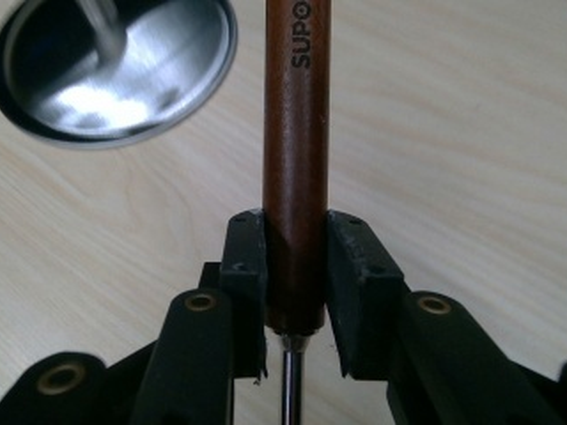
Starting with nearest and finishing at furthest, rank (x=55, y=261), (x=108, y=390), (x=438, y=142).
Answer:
1. (x=108, y=390)
2. (x=55, y=261)
3. (x=438, y=142)

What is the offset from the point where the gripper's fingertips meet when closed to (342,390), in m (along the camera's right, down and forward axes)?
(0.023, 0.065, 0.044)

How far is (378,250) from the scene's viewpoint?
80 millimetres

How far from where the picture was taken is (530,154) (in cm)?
19.3

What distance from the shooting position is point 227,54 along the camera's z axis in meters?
0.216

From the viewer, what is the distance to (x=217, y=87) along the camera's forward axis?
210mm

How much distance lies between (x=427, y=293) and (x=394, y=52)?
0.595 ft

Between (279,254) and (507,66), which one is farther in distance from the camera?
(507,66)

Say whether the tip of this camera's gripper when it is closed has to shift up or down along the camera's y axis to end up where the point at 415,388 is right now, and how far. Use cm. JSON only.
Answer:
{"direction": "down", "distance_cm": 2.3}

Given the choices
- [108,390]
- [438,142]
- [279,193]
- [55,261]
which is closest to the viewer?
[108,390]

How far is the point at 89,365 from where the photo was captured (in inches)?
2.19

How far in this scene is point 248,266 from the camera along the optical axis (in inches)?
2.90

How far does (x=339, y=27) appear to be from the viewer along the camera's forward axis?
0.224 metres

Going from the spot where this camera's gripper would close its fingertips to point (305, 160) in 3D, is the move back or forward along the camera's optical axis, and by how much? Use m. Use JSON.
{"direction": "back", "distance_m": 0.021}

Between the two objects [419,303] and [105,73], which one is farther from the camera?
[105,73]

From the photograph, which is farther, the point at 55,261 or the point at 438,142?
the point at 438,142

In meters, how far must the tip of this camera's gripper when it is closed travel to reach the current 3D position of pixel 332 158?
0.090

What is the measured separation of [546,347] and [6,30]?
1.056 ft

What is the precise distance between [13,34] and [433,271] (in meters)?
0.265

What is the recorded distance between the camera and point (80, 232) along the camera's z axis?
0.181 meters

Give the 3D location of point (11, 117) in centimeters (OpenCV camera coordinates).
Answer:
(-15.2, -5.3, 20.4)

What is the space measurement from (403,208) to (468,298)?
4.7cm

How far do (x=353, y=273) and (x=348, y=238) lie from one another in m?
0.012

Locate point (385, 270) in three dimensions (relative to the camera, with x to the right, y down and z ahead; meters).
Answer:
(0.019, 0.011, 0.073)

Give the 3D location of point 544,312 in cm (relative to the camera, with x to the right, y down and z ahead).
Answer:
(10.8, 4.2, 16.7)

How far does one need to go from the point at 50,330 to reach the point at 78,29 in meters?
0.170

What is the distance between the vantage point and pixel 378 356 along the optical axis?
0.074 m
